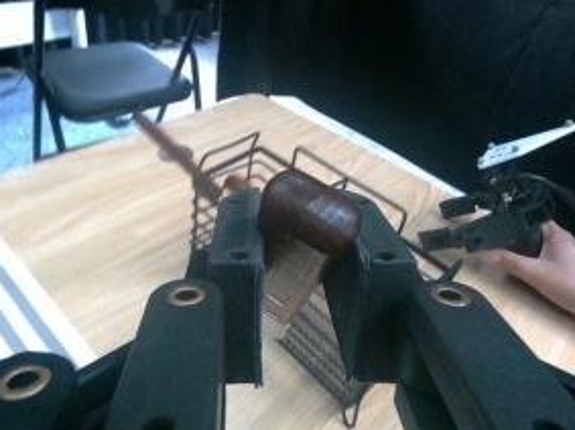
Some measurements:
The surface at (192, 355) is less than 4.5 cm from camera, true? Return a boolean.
False
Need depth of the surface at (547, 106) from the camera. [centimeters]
118.0 cm
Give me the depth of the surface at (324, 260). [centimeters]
9.0 cm
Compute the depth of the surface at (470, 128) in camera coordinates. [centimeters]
133.5 cm
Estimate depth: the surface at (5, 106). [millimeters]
1752 mm
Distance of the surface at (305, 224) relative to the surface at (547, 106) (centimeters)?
130.8 cm
